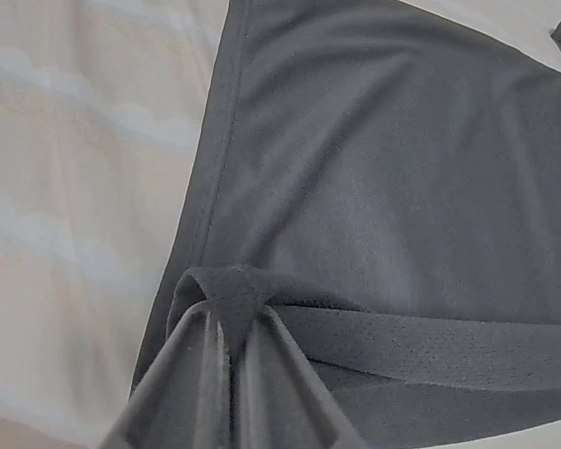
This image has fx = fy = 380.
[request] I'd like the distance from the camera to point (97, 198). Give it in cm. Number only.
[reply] 16.5
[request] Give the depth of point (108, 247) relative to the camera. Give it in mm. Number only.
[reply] 163
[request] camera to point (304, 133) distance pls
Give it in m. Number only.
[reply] 0.211
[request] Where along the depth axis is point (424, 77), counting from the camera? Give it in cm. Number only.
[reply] 26.2
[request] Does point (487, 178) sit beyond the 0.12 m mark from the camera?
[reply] Yes.
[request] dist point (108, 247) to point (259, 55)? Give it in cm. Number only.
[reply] 14.2
